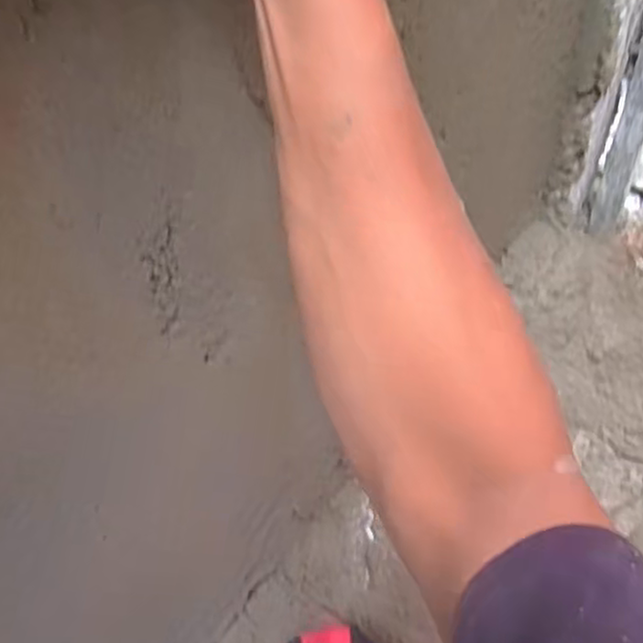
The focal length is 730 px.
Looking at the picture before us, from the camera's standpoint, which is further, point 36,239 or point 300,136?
point 36,239

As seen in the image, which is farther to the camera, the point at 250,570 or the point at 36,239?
the point at 250,570

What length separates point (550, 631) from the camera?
21.3 cm

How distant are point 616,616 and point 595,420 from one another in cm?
69.9

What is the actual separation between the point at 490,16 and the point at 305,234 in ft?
1.209

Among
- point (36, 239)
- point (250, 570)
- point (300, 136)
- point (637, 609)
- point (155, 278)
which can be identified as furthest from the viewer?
point (250, 570)

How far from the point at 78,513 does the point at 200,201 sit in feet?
0.707

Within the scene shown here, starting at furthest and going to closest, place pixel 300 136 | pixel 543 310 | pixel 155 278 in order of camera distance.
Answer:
pixel 543 310 > pixel 155 278 > pixel 300 136

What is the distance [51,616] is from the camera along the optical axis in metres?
0.507

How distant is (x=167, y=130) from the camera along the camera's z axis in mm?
364

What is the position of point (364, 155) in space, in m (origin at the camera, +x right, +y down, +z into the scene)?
(0.017, -0.059, 0.261)

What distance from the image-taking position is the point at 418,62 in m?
0.504

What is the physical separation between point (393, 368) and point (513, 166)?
1.840ft

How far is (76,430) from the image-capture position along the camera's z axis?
43.2 centimetres

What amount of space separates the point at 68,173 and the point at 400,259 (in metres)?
0.157

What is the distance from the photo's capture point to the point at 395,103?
258 millimetres

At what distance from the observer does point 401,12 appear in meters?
0.463

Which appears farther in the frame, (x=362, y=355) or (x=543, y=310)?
(x=543, y=310)

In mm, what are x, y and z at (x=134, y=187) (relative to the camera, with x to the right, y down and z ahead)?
(-88, -65, 368)

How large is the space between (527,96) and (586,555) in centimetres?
57.3

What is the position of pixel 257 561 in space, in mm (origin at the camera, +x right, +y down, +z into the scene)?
(-64, 257, 788)

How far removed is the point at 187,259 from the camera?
0.428 metres

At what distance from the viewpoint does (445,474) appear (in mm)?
283
